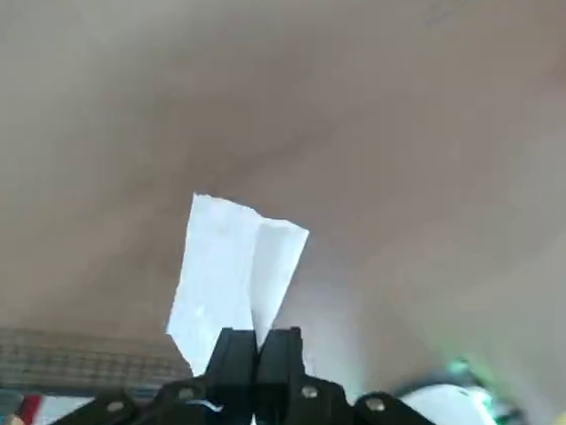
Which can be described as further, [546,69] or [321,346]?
[321,346]

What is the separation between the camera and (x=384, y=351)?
1.477 feet

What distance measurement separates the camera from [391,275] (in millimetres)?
392

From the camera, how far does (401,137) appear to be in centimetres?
31.9

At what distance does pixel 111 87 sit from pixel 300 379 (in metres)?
0.229

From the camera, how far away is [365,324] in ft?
1.377

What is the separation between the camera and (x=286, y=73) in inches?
10.89

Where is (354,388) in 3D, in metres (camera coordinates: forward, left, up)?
(0.473, -0.088, -0.217)

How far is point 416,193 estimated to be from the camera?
34.9cm

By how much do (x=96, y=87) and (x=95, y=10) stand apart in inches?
1.77

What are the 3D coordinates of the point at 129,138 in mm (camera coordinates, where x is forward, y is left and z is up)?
(275, 107, 52)

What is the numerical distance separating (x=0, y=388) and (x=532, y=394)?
0.678 meters

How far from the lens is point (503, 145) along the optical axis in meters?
0.344

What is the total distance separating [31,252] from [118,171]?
0.098 metres

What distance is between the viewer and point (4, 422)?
335 mm

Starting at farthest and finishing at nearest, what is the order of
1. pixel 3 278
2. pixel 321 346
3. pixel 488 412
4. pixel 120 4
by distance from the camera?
pixel 488 412
pixel 321 346
pixel 3 278
pixel 120 4

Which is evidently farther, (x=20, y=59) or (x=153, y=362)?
(x=153, y=362)
